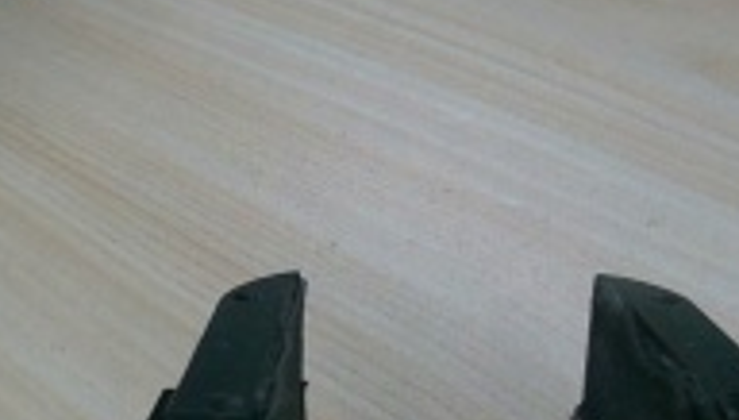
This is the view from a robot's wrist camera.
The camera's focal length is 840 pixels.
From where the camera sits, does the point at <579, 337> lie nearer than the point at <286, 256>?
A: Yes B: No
A: Yes
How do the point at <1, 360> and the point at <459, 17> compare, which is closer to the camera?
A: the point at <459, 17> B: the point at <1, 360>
B: the point at <1, 360>
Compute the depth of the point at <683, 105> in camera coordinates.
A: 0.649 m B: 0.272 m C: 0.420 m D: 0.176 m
D: 0.176 m
